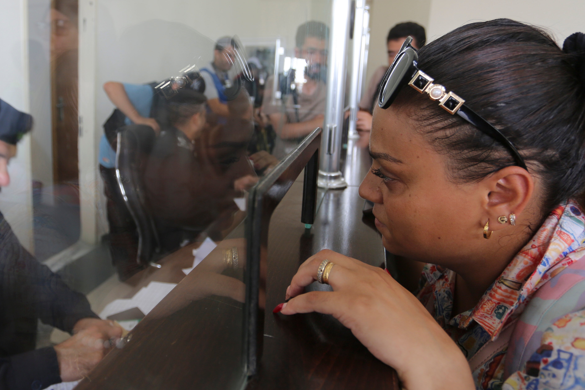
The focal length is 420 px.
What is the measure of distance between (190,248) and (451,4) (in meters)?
6.30

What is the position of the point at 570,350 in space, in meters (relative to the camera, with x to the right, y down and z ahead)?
(0.26, 0.15, 0.45)

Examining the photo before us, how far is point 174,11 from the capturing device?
1769mm

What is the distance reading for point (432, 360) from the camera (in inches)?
18.8

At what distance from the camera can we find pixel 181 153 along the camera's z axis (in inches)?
64.4

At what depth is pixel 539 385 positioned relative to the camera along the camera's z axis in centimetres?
46

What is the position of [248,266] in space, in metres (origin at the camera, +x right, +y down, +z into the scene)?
(-0.04, 0.07, 0.39)

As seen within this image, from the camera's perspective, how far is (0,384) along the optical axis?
0.58 m

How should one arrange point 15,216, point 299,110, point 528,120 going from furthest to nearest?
point 299,110 > point 15,216 > point 528,120

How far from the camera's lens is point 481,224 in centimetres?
62

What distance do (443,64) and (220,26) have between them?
65.6 inches

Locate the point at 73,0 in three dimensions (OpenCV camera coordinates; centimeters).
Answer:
(-55, -49, 97)

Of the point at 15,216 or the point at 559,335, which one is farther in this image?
the point at 15,216

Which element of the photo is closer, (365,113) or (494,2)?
(365,113)

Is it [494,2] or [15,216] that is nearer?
[15,216]

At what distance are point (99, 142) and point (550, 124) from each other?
113 cm

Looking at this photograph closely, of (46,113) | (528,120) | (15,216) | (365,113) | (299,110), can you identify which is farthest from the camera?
(365,113)

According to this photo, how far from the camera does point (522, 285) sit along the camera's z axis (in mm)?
614

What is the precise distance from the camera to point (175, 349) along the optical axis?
409mm

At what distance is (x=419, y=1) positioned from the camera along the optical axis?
6127mm

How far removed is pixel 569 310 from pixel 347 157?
153 cm

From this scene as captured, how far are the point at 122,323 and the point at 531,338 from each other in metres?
0.55

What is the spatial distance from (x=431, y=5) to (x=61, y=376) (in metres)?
6.50
